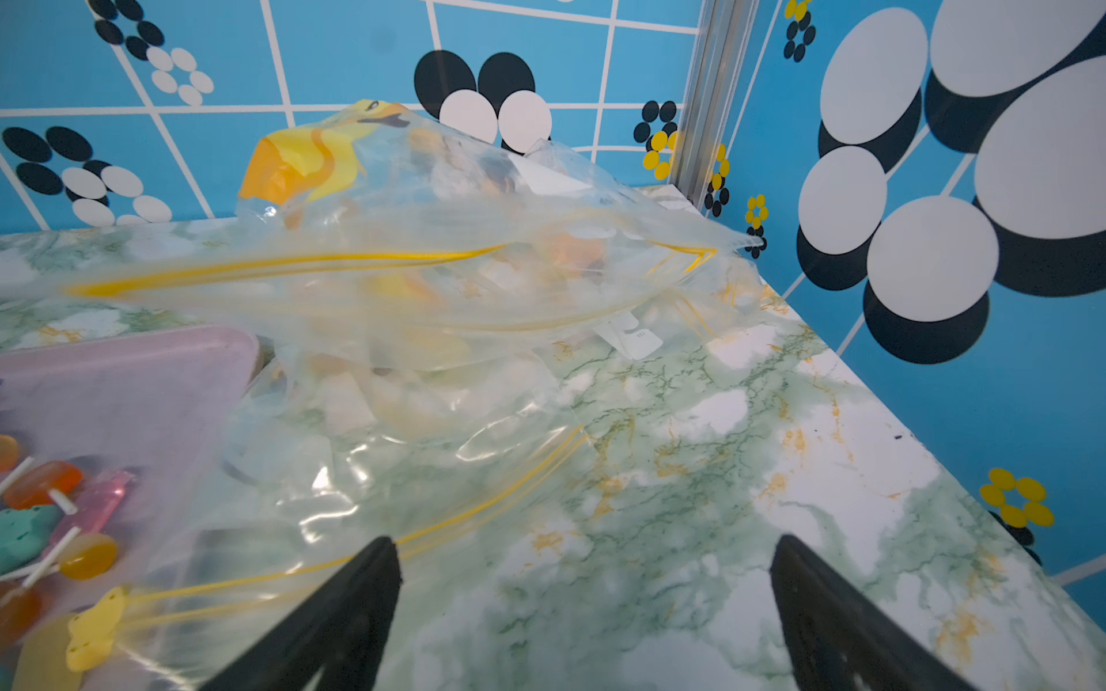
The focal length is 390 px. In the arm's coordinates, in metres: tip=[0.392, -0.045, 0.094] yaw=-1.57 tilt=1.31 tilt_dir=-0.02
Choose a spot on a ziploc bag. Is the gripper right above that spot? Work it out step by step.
Ziploc bag: pixel (347, 459)
Going straight down, the gripper lands at: (561, 645)
Offset right in the image ≈ -0.109 m
Offset up in the image ≈ 0.067 m
Image right, in the arm's axes = (cos(yaw), sin(yaw)) = (cos(-1.57), sin(-1.57)) = (0.001, -1.000)
Image up, in the arm's axes = (-sin(yaw), cos(yaw)) = (1.000, 0.001)
Move = offset right * image right + offset up * image up = -0.109 * (0.001, -1.000) + 0.067 * (1.000, 0.001) = (0.067, 0.109) m
Goal = tip + move = (0.392, -0.045) + (0.067, 0.109) = (0.459, 0.064) m
Length of the move = sqrt(0.067^2 + 0.109^2) = 0.128 m
Lined up (within 0.02 m)? 0.128 >= 0.02, so no
